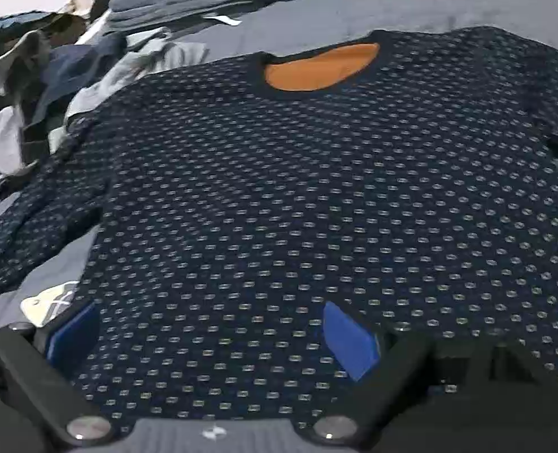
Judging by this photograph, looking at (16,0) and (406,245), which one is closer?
(406,245)

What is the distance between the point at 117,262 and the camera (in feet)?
1.106

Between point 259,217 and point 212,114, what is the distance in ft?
0.585

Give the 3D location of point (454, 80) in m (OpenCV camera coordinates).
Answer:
(0.177, -0.139, 0.372)

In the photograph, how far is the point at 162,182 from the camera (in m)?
0.385

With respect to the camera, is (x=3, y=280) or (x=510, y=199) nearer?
(x=510, y=199)

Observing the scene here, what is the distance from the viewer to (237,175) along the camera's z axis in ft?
1.203

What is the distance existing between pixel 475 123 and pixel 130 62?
41.9 cm

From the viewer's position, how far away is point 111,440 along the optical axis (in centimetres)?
5.2

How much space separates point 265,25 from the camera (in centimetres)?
62.1

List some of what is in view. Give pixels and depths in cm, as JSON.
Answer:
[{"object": "grey bed", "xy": [472, 7], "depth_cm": 50.8}]

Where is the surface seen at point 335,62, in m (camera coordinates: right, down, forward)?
(0.071, -0.191, 0.468)

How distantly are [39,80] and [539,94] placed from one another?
2.072ft

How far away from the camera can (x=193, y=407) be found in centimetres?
23.4

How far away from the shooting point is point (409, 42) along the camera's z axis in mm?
447

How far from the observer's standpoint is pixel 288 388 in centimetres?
23.0

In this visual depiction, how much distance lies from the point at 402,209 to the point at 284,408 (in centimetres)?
15.9

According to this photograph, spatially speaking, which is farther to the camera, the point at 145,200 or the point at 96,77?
the point at 96,77
